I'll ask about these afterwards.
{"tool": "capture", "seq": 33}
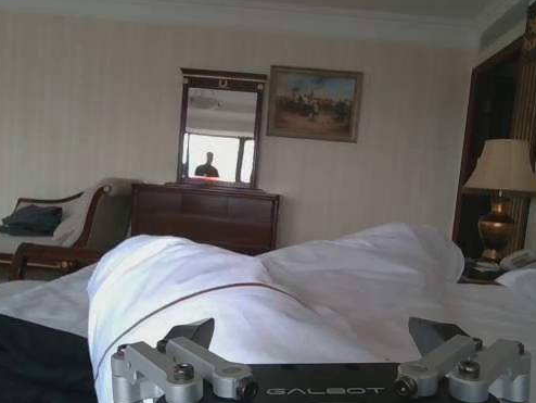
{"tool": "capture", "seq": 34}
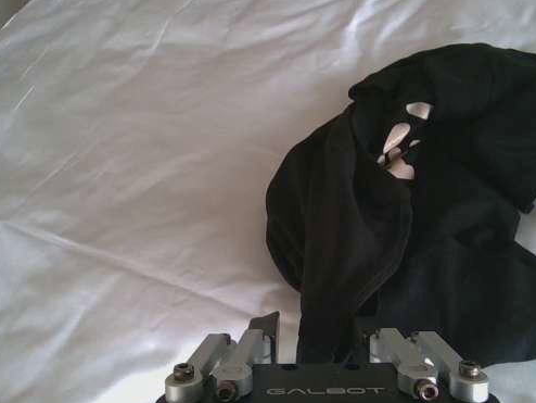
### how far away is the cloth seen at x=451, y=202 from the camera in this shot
I'd estimate 0.32 metres.

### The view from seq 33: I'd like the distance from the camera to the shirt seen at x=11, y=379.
That's 0.54 metres.

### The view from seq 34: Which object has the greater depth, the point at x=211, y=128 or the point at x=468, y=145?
The point at x=211, y=128 is further.

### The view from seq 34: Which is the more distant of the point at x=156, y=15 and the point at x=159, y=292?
The point at x=156, y=15 sits farther back.

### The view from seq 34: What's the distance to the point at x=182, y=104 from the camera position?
It's 0.60 metres away.

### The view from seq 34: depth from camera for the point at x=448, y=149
Depth: 0.37 metres.

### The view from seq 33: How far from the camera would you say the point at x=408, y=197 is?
It's 3.72 metres away.

